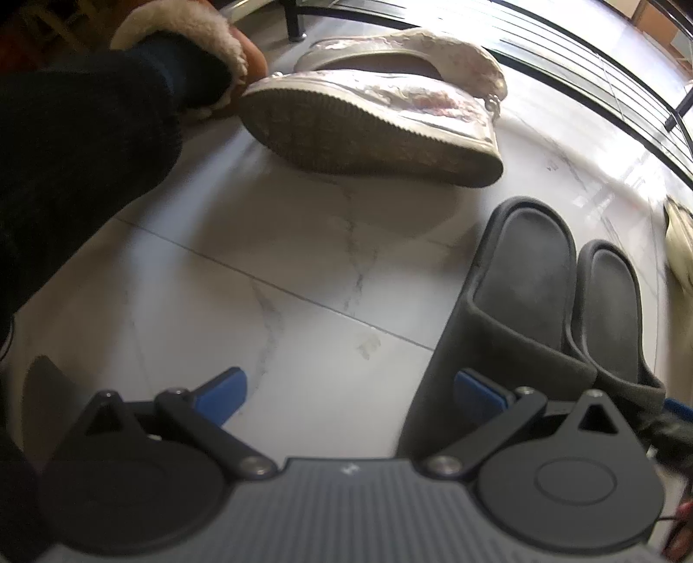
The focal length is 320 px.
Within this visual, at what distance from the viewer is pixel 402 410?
221 millimetres

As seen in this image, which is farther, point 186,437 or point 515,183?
point 515,183

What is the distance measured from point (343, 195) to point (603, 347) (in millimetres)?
270

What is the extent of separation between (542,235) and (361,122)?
180 millimetres

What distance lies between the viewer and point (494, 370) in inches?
7.01

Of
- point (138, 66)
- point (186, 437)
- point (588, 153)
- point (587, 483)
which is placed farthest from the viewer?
point (588, 153)

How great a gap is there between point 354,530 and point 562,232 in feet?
0.978

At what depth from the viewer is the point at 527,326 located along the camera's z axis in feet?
0.708

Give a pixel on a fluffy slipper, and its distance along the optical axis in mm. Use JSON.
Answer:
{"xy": [207, 34], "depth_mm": 219}

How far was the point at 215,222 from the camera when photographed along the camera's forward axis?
26.6 cm

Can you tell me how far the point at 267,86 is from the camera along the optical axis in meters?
0.208

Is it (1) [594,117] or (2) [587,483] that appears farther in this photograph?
(1) [594,117]

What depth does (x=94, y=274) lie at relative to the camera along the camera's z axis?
9.87 inches

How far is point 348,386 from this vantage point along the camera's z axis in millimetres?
226

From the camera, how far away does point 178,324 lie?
0.778ft

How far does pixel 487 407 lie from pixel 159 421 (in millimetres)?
111

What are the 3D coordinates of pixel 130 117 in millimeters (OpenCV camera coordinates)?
(-149, -122, 158)

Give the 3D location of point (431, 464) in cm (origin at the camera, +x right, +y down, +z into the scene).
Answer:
(1.8, 3.6, 6.1)
